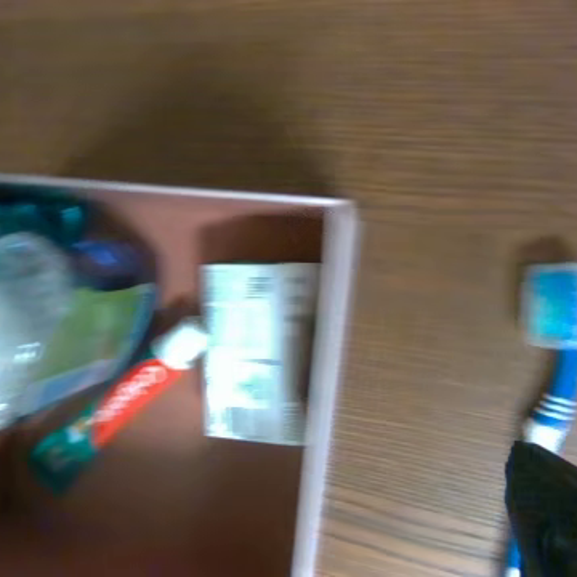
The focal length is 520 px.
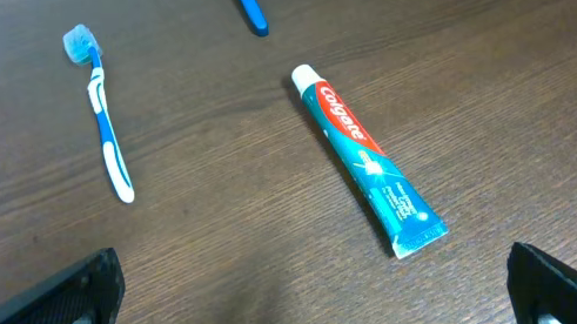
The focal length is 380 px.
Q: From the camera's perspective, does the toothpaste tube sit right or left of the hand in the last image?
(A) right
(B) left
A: (A)
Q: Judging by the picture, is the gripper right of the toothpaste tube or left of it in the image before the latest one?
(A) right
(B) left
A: (A)
